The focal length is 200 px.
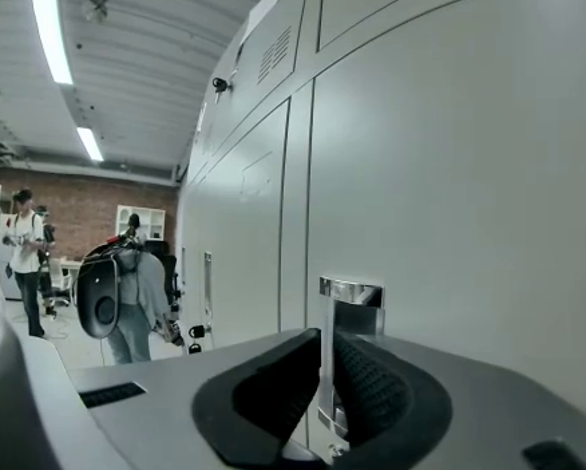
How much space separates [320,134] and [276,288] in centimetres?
12.1

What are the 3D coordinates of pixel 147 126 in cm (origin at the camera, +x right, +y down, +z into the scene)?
(-238.4, -168.9, 274.8)

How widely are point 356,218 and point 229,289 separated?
0.203 metres

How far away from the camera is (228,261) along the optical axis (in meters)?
0.257

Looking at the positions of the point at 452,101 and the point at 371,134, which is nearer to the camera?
the point at 452,101

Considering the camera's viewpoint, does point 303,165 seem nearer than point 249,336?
Yes

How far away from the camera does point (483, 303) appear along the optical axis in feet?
0.172

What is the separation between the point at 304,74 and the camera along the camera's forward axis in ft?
0.492

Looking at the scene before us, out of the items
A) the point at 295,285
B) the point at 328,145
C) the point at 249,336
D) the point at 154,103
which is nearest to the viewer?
the point at 328,145

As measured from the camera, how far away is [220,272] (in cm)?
28.4

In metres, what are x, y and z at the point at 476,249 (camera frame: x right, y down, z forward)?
(0.067, 0.006, 0.056)

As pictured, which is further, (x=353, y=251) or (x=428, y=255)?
(x=353, y=251)

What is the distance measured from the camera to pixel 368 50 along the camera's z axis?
0.096m

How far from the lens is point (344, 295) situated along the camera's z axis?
4.14 inches

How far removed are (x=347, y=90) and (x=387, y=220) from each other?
0.090 meters

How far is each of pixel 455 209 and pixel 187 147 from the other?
173.06 inches

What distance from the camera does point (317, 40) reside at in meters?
0.140

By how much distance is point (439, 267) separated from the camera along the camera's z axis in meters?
0.067

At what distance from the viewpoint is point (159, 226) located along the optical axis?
4.394 m

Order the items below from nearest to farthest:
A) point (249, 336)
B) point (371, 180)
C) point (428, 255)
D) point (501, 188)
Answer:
point (501, 188)
point (428, 255)
point (371, 180)
point (249, 336)

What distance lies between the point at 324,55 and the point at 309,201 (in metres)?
0.124

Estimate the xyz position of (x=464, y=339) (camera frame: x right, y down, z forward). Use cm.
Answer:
(6.4, 4.2, 5.6)

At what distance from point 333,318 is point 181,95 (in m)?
3.026
